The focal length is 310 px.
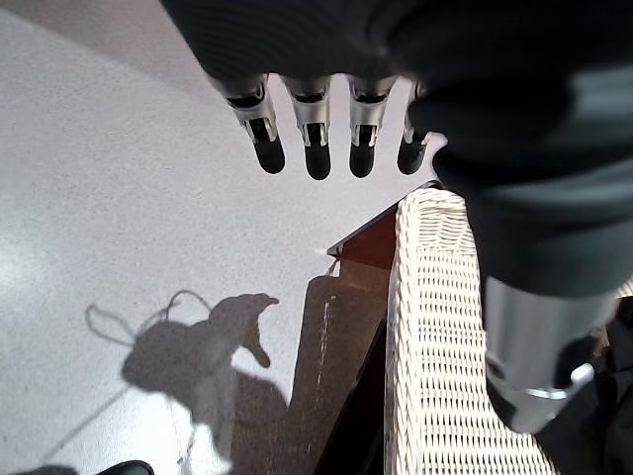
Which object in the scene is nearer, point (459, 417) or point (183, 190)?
point (459, 417)

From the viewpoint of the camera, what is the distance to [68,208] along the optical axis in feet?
1.66

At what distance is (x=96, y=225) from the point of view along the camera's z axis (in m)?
0.51

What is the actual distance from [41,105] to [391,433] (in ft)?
2.51

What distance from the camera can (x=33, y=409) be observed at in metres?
0.40

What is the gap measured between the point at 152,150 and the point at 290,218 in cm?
29.7

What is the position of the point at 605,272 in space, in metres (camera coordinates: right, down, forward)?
(0.055, 0.003, 0.060)

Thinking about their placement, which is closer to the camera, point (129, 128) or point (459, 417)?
point (459, 417)

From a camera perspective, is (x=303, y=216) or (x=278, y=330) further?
(x=303, y=216)

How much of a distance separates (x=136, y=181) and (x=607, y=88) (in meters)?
0.66

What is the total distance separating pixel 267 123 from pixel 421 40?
10.4cm

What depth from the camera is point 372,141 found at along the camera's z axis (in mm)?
177

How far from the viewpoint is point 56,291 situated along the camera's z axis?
0.46m

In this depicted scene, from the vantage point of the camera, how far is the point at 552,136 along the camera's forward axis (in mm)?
48

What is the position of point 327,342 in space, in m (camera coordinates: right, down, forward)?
(0.009, 0.171, 0.600)

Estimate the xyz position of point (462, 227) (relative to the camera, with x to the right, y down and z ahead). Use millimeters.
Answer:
(145, -29, 324)

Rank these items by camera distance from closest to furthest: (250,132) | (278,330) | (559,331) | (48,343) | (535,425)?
1. (559,331)
2. (535,425)
3. (250,132)
4. (48,343)
5. (278,330)

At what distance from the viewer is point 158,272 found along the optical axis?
0.52m

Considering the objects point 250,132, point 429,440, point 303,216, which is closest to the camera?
point 250,132

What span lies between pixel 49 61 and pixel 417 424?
34.11 inches

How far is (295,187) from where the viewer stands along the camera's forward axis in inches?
28.12

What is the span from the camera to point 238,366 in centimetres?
51.8

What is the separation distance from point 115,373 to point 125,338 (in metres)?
0.05
